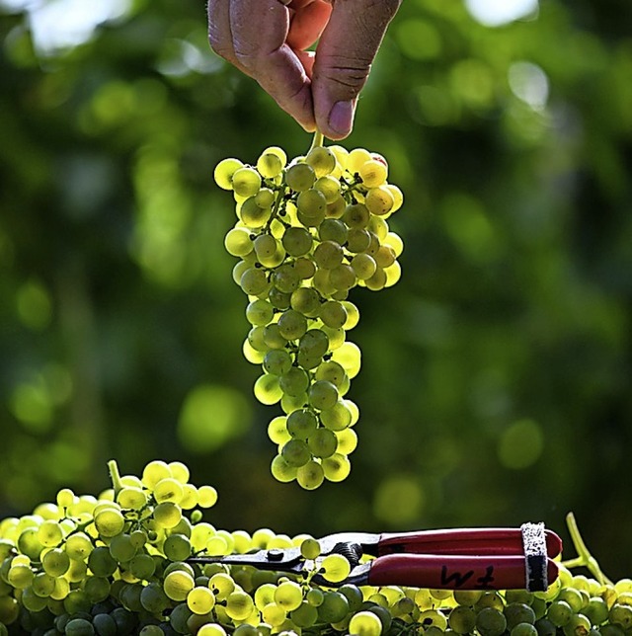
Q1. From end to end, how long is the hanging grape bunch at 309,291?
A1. 180 millimetres

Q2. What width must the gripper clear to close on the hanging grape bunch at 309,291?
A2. 79 millimetres

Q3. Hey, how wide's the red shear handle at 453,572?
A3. 15 millimetres

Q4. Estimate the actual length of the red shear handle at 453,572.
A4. 91 millimetres

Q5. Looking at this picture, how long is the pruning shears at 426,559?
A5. 183 millimetres

